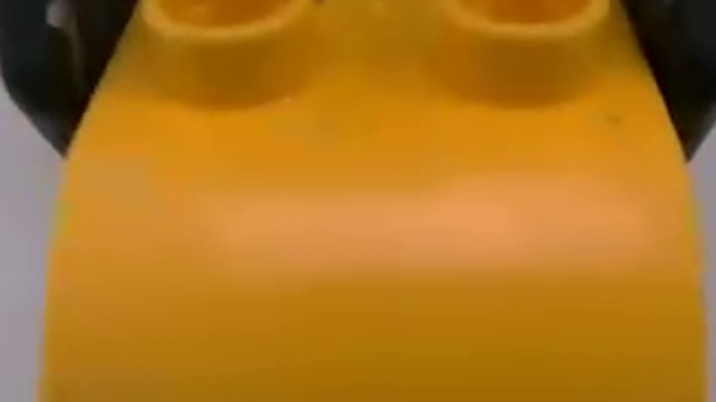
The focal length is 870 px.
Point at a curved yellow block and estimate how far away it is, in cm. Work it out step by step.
Position in the image: (378, 372)
Endpoints: (54, 238), (699, 238)
Apparent size = 699 - 54 = 645 px
Actual size ≈ 3.2 cm
Distance from the camera = focal length * actual size / apparent size = 870 * 3.2 / 645 = 4.3 cm
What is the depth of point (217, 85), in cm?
4.7
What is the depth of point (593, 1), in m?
0.05
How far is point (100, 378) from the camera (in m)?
0.04
